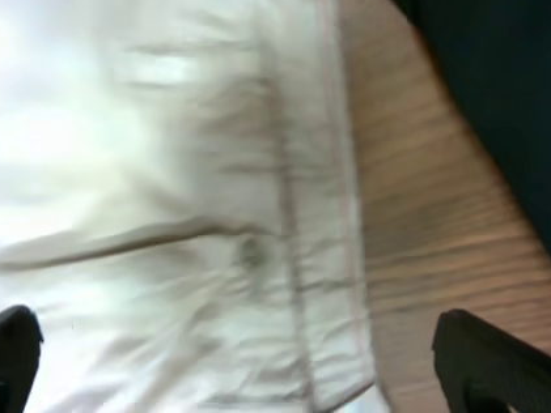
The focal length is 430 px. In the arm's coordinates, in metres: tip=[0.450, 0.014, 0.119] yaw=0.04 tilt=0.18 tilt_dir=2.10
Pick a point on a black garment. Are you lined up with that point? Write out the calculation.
Black garment: pixel (532, 12)
Where the gripper would land: (258, 181)
Error right in the picture ≈ 0.107 m
Error up in the picture ≈ 0.078 m
Picture right, in the arm's axes = (cos(yaw), sin(yaw)) = (cos(0.04), sin(0.04)) = (0.999, 0.040)
Picture up, in the arm's axes = (-sin(yaw), cos(yaw)) = (-0.040, 0.999)
Move = error right · picture right + error up · picture up = 0.107 · (0.999, 0.040) + 0.078 · (-0.040, 0.999) = (0.104, 0.082) m
New position = tip + move = (0.450, 0.014) + (0.104, 0.082) = (0.554, 0.096) m
Distance to move = √(0.104² + 0.082²) = 0.132 m
Lined up (within 0.02 m)? 0.132 ≥ 0.02, so no
